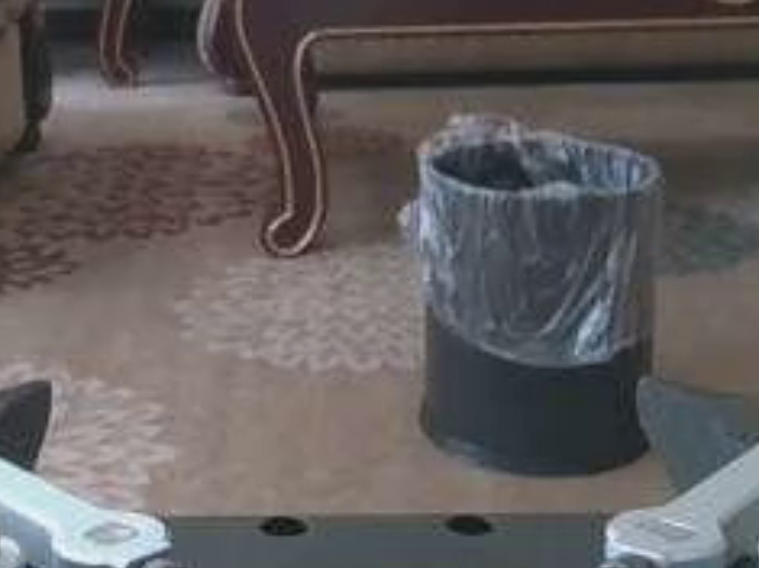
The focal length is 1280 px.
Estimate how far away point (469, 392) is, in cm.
114.6
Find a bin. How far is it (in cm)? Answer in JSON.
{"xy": [537, 295], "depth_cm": 109.6}
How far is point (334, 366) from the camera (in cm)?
137.7
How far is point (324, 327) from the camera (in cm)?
149.6
